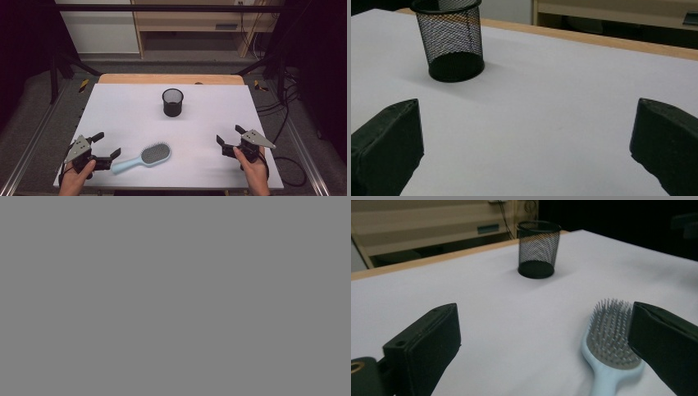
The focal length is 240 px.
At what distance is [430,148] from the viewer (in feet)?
0.744

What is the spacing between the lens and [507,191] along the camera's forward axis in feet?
0.635

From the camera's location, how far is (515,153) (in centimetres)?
22.5

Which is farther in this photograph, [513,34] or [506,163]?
[513,34]

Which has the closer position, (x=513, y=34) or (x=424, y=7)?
(x=424, y=7)

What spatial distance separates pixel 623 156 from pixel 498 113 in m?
0.131

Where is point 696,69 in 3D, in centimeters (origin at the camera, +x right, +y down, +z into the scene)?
(23.7, -4.0, 35.0)

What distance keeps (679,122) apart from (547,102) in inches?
8.33

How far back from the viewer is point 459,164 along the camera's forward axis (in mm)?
213

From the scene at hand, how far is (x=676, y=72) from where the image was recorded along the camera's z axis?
1.125 ft

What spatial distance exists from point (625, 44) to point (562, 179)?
1.147 feet

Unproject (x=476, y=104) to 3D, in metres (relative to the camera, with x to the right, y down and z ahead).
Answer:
(-0.057, 0.008, 0.284)

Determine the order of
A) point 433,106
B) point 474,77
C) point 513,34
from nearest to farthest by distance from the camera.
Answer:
point 433,106 → point 474,77 → point 513,34

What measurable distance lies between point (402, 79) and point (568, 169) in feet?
0.844

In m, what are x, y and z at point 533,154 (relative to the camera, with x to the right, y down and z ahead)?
(0.008, 0.052, 0.224)

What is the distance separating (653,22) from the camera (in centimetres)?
130.2

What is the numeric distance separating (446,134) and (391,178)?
7.05 inches

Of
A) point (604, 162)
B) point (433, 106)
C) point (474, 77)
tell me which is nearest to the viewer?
point (604, 162)

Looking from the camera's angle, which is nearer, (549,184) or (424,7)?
(549,184)

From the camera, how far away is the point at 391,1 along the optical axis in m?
1.441

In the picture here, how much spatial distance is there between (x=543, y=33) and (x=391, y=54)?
0.298 meters

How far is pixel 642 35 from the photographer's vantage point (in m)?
1.647

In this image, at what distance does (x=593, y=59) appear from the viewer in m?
0.376
